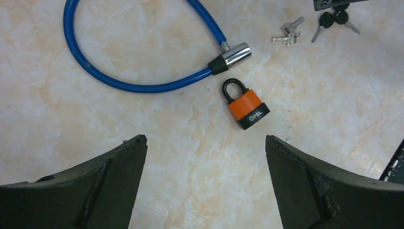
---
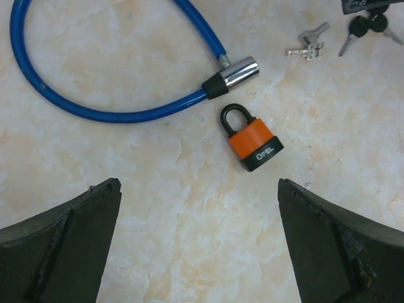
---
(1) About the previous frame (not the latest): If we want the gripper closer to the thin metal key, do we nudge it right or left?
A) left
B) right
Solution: B
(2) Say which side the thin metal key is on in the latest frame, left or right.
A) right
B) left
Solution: A
